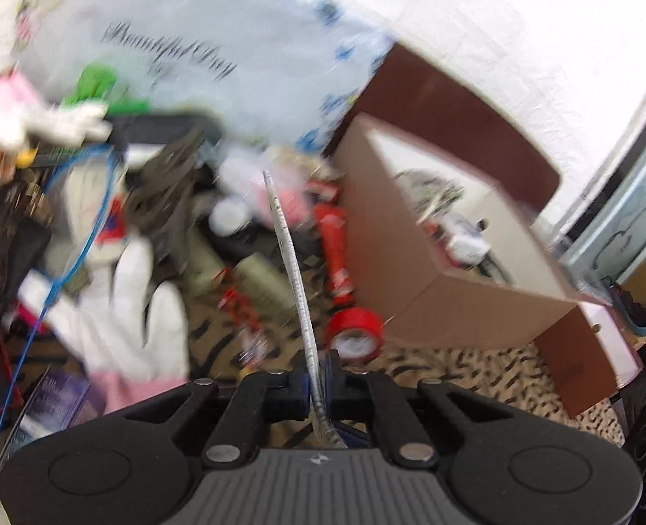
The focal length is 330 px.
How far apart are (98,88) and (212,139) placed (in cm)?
15.4

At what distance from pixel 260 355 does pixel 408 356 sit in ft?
0.51

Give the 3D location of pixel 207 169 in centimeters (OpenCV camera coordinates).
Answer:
(-9.5, -7.8, 25.4)

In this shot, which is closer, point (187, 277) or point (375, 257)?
point (187, 277)

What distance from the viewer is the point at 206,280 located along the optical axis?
242 mm

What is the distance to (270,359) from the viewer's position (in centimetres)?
23.8

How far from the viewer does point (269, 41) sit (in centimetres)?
31.2

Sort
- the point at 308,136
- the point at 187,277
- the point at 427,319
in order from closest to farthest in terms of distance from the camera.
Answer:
the point at 187,277 → the point at 427,319 → the point at 308,136

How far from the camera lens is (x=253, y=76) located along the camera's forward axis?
1.115ft

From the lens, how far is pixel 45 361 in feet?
0.49

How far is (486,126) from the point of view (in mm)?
445

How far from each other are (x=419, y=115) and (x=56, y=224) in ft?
1.45

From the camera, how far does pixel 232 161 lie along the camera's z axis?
0.837 ft

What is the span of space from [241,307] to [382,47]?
13.57 inches

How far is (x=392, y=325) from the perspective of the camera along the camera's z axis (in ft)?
0.90

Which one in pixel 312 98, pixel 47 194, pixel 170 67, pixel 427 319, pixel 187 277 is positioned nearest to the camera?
pixel 47 194

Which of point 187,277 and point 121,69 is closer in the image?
point 187,277

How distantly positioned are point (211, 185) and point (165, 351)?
0.14 metres

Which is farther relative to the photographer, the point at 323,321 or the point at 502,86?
the point at 502,86

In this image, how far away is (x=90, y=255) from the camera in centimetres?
18.1

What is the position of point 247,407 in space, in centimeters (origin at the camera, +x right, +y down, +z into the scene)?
(-1.9, 3.6, 7.4)

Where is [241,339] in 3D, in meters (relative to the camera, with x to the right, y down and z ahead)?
(-0.062, 0.058, 0.239)

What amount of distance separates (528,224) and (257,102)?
438mm
